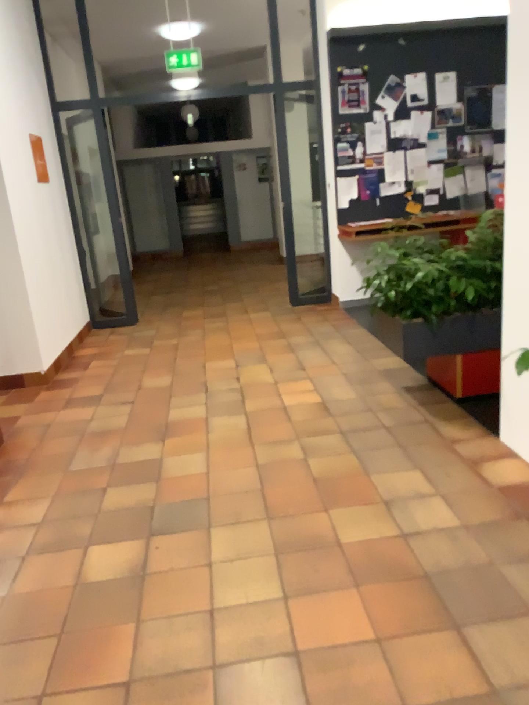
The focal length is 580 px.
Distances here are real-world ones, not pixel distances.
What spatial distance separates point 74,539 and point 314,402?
174 cm

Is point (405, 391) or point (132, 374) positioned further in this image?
point (132, 374)

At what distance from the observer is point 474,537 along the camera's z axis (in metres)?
2.20

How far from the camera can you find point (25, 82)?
4.77 metres

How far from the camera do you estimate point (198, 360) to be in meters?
4.76

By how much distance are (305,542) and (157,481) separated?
0.92 metres

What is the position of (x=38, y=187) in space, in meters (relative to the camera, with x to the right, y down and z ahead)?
(-1.88, -1.32, 4.82)

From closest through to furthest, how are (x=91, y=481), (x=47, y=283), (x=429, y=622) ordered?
1. (x=429, y=622)
2. (x=91, y=481)
3. (x=47, y=283)

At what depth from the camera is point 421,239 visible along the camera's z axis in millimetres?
3666

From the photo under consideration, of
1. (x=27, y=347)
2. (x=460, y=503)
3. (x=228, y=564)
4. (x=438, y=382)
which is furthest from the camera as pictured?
(x=27, y=347)

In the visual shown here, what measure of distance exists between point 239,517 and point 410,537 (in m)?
0.72

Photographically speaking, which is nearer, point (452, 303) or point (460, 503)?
point (460, 503)

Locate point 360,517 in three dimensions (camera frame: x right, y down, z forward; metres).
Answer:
(0.41, 0.72, 2.40)

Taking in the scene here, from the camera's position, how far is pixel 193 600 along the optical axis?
2018 mm

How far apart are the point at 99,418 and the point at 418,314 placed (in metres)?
2.13

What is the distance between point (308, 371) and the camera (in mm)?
4281

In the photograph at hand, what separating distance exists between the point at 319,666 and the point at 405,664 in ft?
0.81

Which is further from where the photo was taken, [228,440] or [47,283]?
[47,283]

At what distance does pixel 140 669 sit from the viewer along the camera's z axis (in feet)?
5.72

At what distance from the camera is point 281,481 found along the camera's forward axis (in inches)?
108

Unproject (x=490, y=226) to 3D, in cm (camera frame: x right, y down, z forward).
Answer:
(128, -67, 325)

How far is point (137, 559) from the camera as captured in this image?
89.6 inches

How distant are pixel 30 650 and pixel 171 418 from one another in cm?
187
